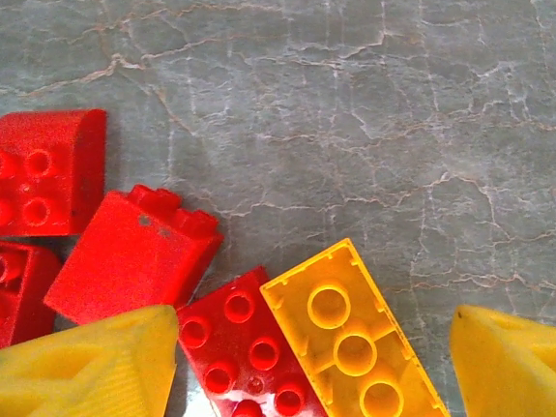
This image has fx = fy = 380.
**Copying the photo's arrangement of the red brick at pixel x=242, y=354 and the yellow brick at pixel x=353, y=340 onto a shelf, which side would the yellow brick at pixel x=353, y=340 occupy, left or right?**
right

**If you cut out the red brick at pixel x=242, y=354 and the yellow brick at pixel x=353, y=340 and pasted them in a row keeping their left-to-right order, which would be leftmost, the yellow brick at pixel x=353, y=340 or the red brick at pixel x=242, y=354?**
the red brick

